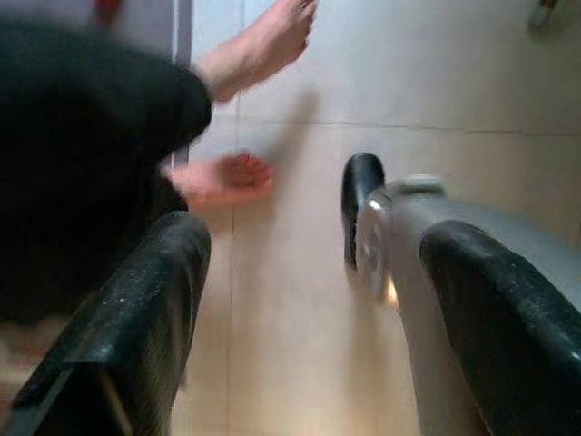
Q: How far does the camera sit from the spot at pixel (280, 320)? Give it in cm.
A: approx. 67.3cm
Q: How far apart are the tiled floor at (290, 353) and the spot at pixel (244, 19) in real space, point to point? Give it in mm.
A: approx. 597mm
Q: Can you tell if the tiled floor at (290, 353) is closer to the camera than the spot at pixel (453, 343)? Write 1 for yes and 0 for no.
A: 0
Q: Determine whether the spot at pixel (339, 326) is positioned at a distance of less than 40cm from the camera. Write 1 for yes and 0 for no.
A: 0
